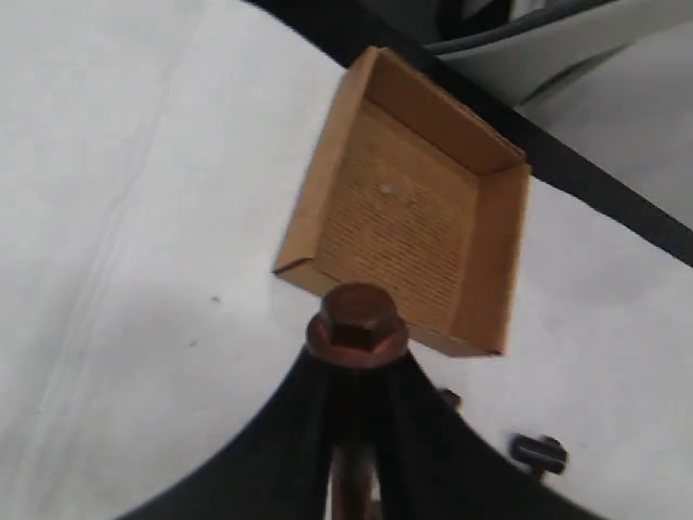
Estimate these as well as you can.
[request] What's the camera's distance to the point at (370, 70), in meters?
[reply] 0.354 meters
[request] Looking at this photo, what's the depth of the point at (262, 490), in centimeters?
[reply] 6.4 centimeters
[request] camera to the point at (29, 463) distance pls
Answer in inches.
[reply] 8.8 inches
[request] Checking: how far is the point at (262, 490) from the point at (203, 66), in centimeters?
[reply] 30.1 centimeters
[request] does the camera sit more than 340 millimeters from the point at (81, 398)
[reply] no
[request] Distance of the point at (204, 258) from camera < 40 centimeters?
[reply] yes
